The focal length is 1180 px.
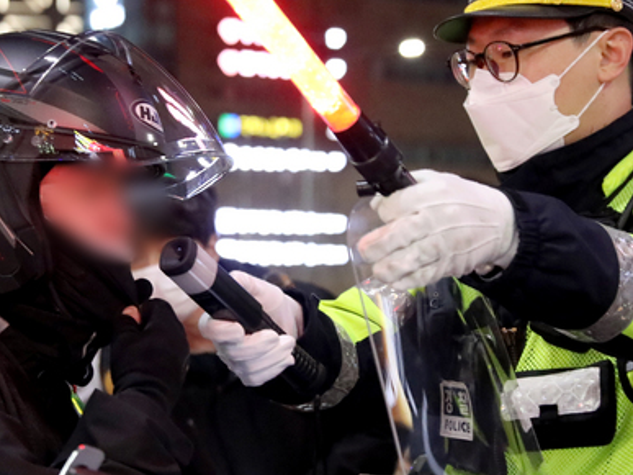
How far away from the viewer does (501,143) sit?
2326mm

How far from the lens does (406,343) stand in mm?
1697

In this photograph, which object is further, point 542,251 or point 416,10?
point 416,10

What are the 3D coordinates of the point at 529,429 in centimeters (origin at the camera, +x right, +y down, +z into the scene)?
(34, 30, 188)

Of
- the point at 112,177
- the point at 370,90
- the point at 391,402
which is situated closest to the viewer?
the point at 391,402

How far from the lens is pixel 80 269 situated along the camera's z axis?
193cm

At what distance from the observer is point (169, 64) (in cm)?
2445

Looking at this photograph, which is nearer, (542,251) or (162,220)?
(542,251)

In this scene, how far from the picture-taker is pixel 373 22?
34659 mm

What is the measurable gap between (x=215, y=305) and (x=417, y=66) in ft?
105

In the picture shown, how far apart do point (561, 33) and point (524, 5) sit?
92mm

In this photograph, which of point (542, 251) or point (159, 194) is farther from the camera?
point (159, 194)

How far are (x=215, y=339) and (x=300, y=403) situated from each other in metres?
0.30

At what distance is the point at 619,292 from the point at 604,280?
0.12 feet

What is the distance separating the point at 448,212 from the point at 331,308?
105cm

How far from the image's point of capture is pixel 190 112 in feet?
7.12

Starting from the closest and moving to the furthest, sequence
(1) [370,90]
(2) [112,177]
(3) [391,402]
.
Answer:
(3) [391,402], (2) [112,177], (1) [370,90]

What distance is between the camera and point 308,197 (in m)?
13.9

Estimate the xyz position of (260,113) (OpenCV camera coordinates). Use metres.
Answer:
(-0.68, -1.51, 14.37)

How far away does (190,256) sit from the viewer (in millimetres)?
1805

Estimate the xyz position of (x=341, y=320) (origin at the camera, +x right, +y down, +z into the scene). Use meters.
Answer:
(0.05, 0.18, 2.54)

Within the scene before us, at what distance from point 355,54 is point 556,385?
12.0 metres

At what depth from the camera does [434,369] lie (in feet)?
5.74
